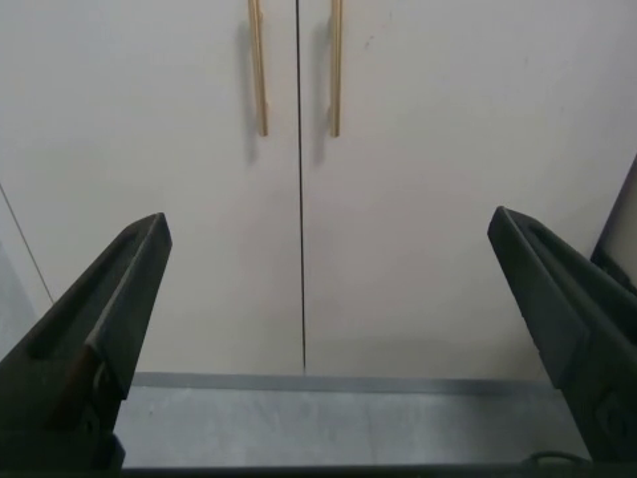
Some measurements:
- Which is further off, the spot at (x=100, y=69) or the cabinet doors seen at (x=434, y=199)?
= cabinet doors seen at (x=434, y=199)
- Which is closer: the spot at (x=555, y=449), the spot at (x=345, y=197)?
= spot at (x=345, y=197)
- the depth at the spot at (x=109, y=57) (centimeters)?
= 43.9
- Camera distance of the spot at (x=333, y=395) (centimeters)?
= 81.9
